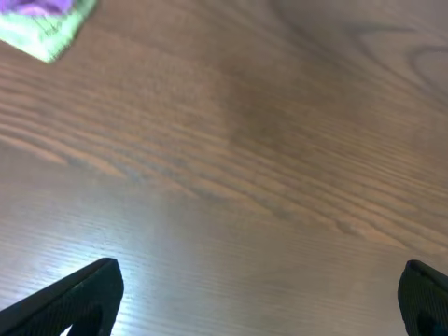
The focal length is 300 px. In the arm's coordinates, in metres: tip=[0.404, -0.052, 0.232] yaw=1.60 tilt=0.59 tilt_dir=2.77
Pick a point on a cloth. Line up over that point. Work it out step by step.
Cloth: pixel (41, 35)
Spot straight below the gripper: (199, 217)
Error right in the image ≈ -0.155 m
Error up in the image ≈ 0.175 m
Image right, in the arm's axes = (cos(yaw), sin(yaw)) = (cos(1.60), sin(1.60)) = (-0.029, 1.000)
Image up, in the arm's axes = (-sin(yaw), cos(yaw)) = (-1.000, -0.029)
Move = error right × image right + error up × image up = -0.155 × (-0.029, 1.000) + 0.175 × (-1.000, -0.029) = (-0.171, -0.160) m
Goal = tip + move = (0.404, -0.052) + (-0.171, -0.160) = (0.233, -0.212) m
Distance to move = √((-0.171)² + (-0.160)²) = 0.234 m
Lined up to begin with (within 0.02 m)? 0.234 ≥ 0.02, so no
